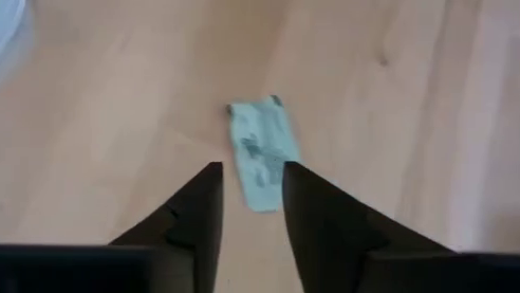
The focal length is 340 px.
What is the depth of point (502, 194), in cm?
20.3
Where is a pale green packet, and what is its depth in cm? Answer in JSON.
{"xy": [261, 150], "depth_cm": 19.2}
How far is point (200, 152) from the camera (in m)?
0.190
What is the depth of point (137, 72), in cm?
19.6
